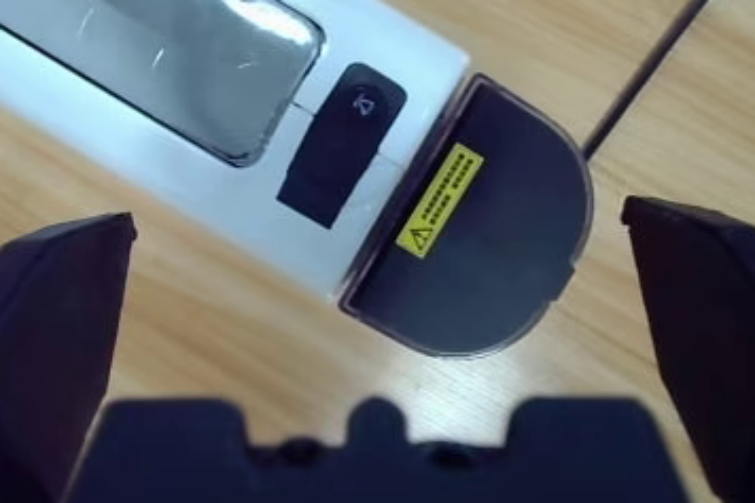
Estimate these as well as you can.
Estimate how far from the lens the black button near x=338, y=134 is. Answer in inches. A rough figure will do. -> Around 7 in.
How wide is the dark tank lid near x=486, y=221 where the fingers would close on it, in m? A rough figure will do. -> Around 0.07 m, I'd say.
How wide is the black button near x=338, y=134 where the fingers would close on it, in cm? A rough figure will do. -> Approximately 2 cm.
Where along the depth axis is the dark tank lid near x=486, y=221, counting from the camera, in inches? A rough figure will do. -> Roughly 9 in.
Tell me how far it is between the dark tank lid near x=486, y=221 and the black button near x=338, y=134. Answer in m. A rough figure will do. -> Roughly 0.08 m in a straight line.
